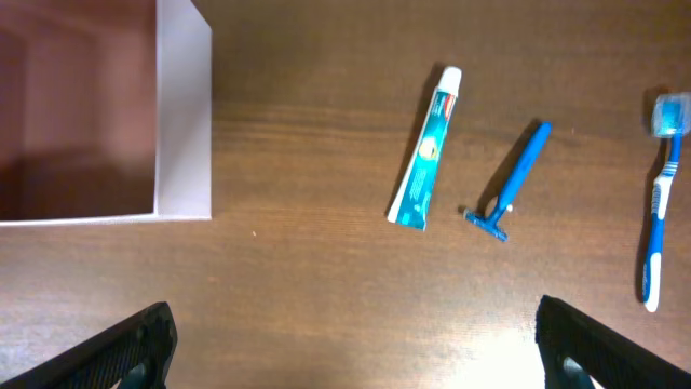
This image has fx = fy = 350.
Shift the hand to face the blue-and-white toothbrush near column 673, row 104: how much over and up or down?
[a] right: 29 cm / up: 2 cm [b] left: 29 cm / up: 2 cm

a

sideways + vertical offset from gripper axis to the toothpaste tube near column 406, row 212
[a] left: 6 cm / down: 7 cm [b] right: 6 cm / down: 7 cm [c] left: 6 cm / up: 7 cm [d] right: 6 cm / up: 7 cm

b

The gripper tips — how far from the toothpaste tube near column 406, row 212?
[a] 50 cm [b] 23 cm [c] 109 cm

b

